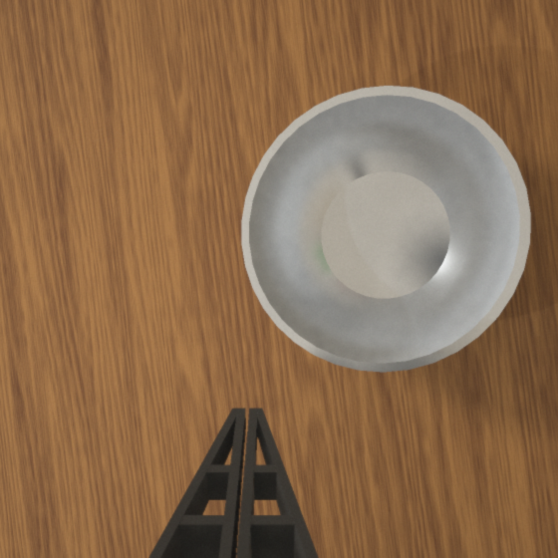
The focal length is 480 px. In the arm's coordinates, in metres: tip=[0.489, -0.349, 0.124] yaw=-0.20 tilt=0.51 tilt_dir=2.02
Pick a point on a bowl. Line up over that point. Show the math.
Bowl: pixel (386, 228)
Going straight down, the gripper lands at: (314, 362)
Error right in the image ≈ 0.030 m
Error up in the image ≈ 0.056 m
Image right, in the arm's axes = (cos(yaw), sin(yaw)) = (cos(-0.20), sin(-0.20)) = (0.980, -0.199)
Image up, in the arm's axes = (-sin(yaw), cos(yaw)) = (0.199, 0.980)
Move = error right · image right + error up · image up = 0.030 · (0.980, -0.199) + 0.056 · (0.199, 0.980) = (0.041, 0.049) m
New position = tip + move = (0.489, -0.349) + (0.041, 0.049) = (0.530, -0.300) m
Length of the move = √(0.041² + 0.049²) = 0.064 m
Lined up before the move (within 0.02 m)? 0.064 ≥ 0.02, so no
